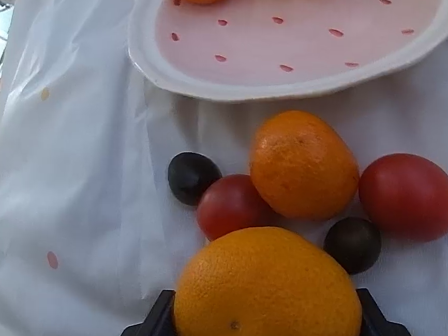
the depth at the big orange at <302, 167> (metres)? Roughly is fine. about 0.11m
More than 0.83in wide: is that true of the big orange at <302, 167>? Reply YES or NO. YES
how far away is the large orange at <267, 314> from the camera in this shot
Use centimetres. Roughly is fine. about 9cm
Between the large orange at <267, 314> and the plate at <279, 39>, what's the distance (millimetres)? about 142mm
